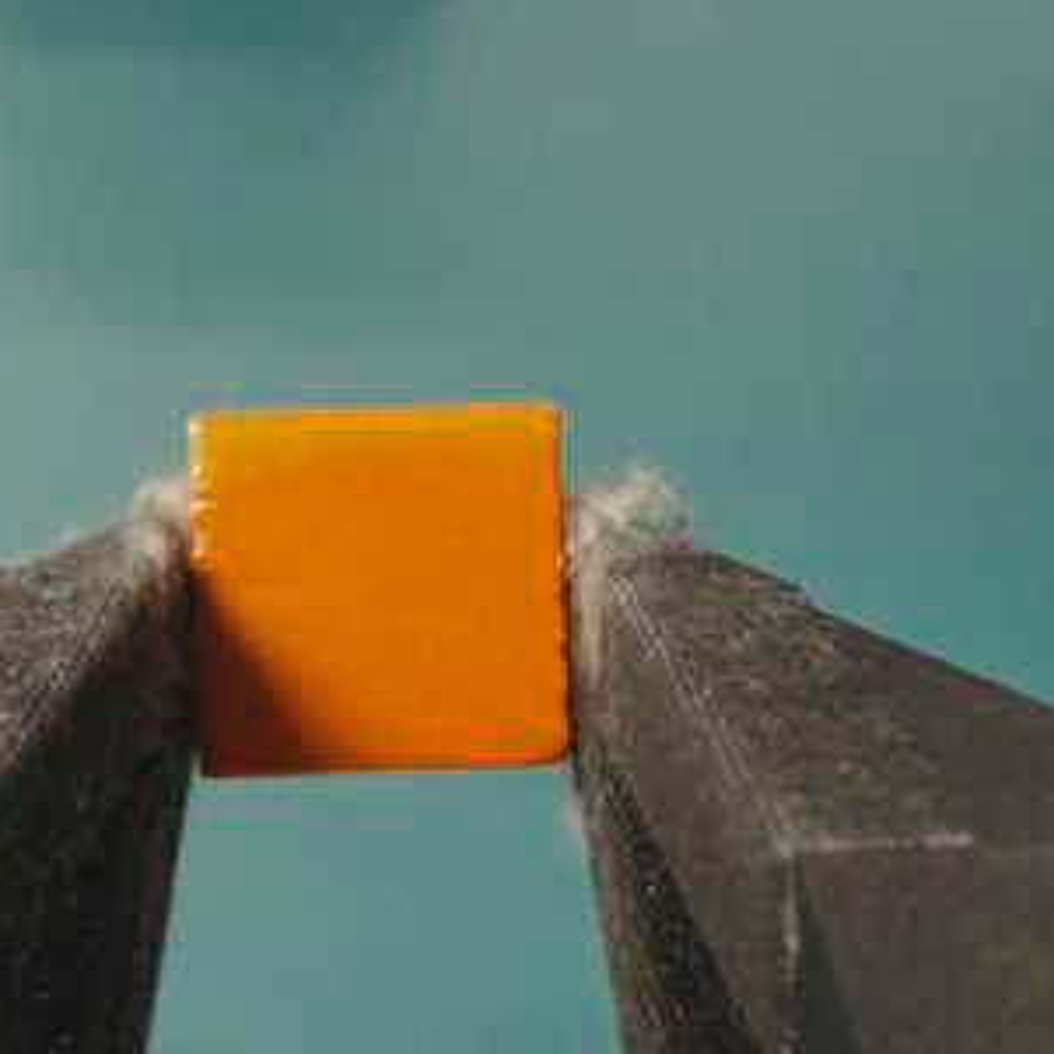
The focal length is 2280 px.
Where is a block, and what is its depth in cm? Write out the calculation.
Location: (379, 586)
Edge pixels: (377, 409), (384, 773)
Size in pixels = √((384 - 377)² + (773 - 409)²) = 364 px
True size ≈ 2.5 cm
Distance = focal length × true size / size in pixels = 2280 × 2.5 / 364 = 15.7 cm
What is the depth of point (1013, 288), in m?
0.363
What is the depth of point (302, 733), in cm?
15.7
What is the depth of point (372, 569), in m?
0.156
